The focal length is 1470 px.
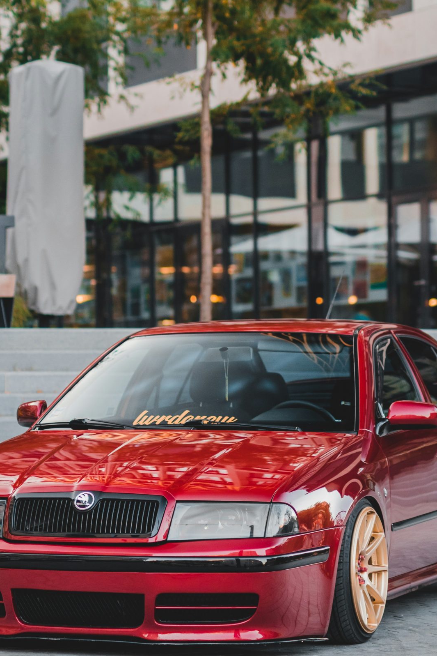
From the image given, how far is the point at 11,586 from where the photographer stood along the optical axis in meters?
6.39

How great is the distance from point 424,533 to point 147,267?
2472cm

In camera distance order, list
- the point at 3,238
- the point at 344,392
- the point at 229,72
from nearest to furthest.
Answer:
the point at 344,392
the point at 3,238
the point at 229,72

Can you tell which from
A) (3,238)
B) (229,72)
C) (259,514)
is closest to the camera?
(259,514)

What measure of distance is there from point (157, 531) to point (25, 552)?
61cm

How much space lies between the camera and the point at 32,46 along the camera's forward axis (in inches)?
939

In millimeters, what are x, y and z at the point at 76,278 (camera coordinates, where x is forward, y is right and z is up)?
(16246, -1565, 548)

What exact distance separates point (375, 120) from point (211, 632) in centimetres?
2049

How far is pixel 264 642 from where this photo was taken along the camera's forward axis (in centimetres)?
624

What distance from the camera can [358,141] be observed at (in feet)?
86.5

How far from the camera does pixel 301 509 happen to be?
20.5 ft

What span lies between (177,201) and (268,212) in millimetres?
3141

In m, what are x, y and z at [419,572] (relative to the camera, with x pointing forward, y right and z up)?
(7.64, 1.05, -1.28)

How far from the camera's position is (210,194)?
1822 centimetres

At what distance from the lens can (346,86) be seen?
22.5 m

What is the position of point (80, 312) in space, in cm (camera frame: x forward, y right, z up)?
(3385, -318, 35)

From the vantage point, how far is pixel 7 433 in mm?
11980

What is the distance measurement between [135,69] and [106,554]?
20507 millimetres

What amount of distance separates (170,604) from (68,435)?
4.40 ft

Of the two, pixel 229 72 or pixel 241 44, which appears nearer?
pixel 241 44

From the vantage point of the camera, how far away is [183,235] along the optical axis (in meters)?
30.8

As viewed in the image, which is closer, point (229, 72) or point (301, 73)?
point (301, 73)
